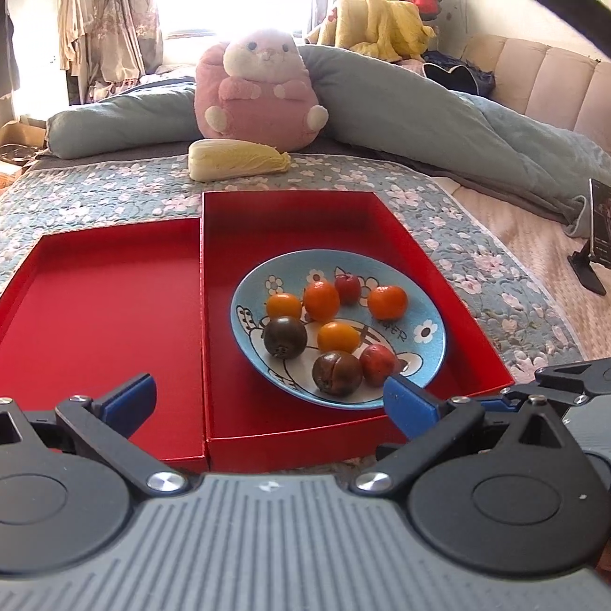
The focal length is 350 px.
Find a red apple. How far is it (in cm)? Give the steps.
Position in the image: (347, 283)
Opposite edges: (343, 273), (353, 304)
Span in the image = √((353 - 343)² + (304 - 273)²) = 33 px
True span ≈ 3.4 cm
Depth = focal length · true span / span in the image = 350 · 3.4 / 33 = 36.1 cm
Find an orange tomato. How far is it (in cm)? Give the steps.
Position in the image: (386, 302)
Opposite edges: (387, 286), (387, 319)
Span in the image = 319 - 286 = 33 px
True span ≈ 3.3 cm
Depth = focal length · true span / span in the image = 350 · 3.3 / 33 = 35.0 cm
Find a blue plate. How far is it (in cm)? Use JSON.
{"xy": [415, 336], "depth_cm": 33.0}
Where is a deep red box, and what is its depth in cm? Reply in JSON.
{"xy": [237, 234], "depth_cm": 46.6}
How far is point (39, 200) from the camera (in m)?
0.59
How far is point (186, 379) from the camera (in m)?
0.29
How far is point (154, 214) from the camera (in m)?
0.53
